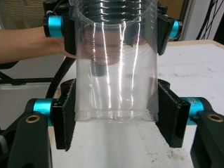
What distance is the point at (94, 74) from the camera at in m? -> 0.086
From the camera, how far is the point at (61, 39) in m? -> 0.301
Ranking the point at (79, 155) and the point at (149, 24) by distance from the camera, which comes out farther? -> point at (79, 155)
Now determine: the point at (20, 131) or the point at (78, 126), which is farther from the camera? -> point at (78, 126)
